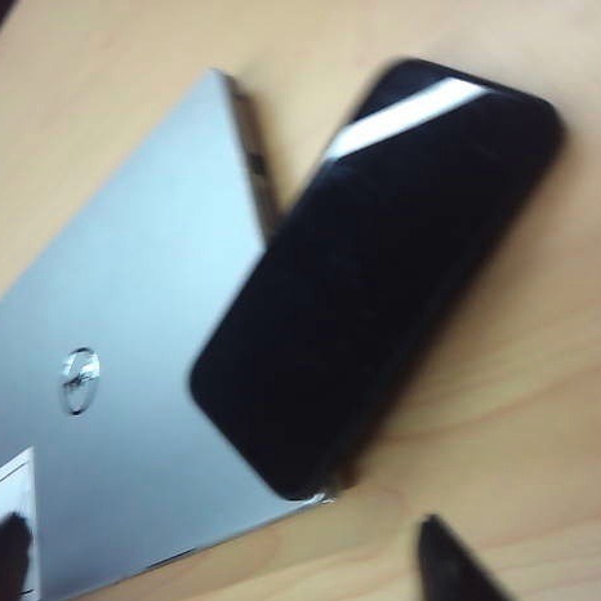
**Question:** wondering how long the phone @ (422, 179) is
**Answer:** 164 mm

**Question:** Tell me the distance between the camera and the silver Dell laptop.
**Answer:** 326 mm

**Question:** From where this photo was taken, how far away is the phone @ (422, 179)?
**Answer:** 216 mm

